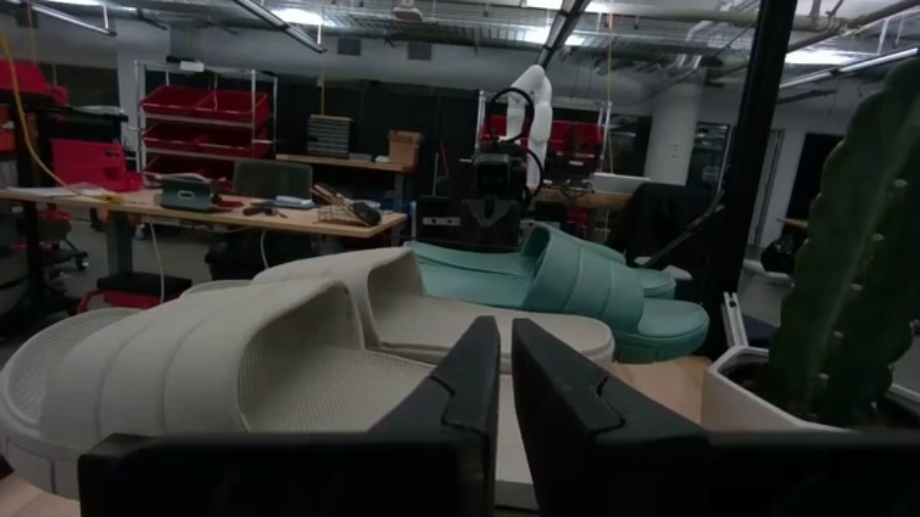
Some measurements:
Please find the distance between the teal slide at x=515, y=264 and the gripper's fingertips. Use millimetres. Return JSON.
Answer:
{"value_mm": 357}
